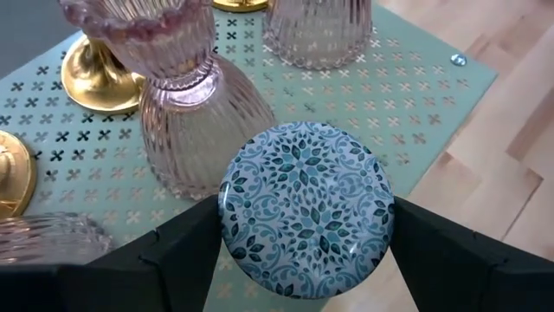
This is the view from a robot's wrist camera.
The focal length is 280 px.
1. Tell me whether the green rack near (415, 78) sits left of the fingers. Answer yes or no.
No
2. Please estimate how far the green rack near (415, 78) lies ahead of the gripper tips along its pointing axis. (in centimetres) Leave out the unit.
7.4
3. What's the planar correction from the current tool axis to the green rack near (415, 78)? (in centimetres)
7.0 to the right, 4.4 up
